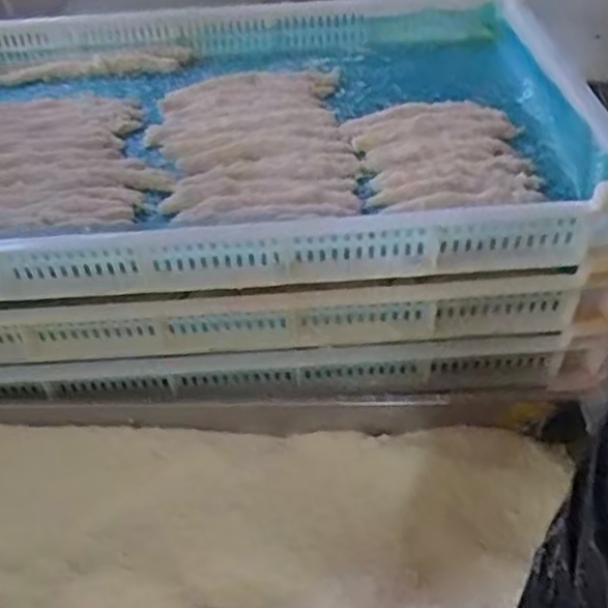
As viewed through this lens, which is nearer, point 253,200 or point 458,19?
point 253,200

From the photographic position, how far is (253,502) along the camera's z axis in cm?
55.3

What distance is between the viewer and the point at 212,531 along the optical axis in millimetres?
541

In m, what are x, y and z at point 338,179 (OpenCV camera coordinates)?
(0.026, -0.095, 0.588)

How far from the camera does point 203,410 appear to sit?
0.565 m

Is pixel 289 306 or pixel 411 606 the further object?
pixel 289 306

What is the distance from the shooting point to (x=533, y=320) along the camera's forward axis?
567mm

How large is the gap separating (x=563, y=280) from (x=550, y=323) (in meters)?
0.045

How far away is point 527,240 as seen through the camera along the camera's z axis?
1.717ft

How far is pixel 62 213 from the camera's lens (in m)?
0.561

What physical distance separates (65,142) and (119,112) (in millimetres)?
67

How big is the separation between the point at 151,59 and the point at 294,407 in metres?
0.421

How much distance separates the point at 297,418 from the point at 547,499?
186 mm

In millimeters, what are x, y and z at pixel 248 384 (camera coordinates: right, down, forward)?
(-46, 66, 604)

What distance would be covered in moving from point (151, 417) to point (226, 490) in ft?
0.270

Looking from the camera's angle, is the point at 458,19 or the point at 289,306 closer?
the point at 289,306

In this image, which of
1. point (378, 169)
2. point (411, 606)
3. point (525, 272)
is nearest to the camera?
point (411, 606)

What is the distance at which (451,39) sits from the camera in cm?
79.7

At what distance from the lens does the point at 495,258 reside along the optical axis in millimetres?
531

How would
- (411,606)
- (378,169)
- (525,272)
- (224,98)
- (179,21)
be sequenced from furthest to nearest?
(179,21) → (224,98) → (378,169) → (525,272) → (411,606)

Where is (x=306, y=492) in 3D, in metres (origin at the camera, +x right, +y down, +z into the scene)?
(0.001, 0.143, 0.562)

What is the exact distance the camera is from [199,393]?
0.601 meters

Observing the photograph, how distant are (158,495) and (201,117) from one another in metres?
0.331
